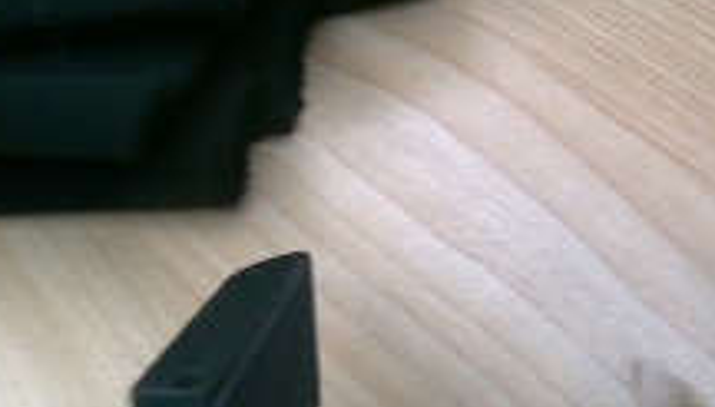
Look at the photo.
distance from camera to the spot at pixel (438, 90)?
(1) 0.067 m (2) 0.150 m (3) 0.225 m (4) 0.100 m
(2)
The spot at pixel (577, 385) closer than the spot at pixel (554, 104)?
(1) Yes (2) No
(1)
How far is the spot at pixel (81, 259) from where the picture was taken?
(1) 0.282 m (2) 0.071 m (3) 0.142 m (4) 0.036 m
(3)
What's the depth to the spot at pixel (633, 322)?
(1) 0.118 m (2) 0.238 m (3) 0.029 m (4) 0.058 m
(1)
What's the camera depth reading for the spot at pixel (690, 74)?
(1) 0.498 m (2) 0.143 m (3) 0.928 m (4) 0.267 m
(2)
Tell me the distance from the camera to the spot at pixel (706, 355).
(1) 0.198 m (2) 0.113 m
(2)
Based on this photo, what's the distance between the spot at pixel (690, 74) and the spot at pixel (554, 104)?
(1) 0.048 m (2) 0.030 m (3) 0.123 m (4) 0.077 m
(2)
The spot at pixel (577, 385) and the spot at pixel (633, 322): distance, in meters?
0.015 m
